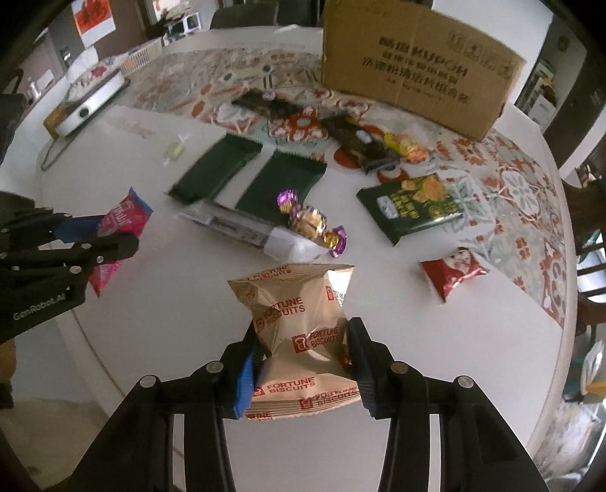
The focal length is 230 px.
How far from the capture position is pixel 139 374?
129 millimetres

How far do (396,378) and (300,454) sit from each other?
0.334ft

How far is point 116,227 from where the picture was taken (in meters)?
0.128

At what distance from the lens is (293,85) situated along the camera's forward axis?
0.261 meters

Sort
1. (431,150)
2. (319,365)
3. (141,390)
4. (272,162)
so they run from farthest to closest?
(431,150) > (272,162) > (319,365) > (141,390)

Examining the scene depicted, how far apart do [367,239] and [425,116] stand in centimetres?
20.9

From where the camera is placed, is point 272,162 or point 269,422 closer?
point 269,422

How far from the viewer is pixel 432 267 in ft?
0.475

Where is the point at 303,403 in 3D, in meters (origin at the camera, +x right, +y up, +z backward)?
(-0.002, -0.065, -0.092)

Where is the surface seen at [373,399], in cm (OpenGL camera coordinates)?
(2.3, -4.7, -6.7)

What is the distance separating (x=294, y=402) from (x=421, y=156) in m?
0.220

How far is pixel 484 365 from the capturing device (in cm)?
12.9

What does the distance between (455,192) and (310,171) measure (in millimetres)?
142

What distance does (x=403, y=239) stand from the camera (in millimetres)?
168

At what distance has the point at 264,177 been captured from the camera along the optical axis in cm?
18.2

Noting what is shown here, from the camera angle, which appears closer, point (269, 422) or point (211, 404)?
point (211, 404)

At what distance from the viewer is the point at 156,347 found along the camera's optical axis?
0.138 meters

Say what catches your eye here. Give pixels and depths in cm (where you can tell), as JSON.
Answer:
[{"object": "red packet", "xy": [451, 273], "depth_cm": 13.7}, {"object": "clear wrapper", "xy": [246, 231]}, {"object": "small green candy", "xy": [174, 150], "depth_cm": 20.3}, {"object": "white appliance", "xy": [91, 106]}, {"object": "patterned runner", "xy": [511, 182]}, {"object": "green chips bag", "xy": [413, 204], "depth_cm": 16.5}]
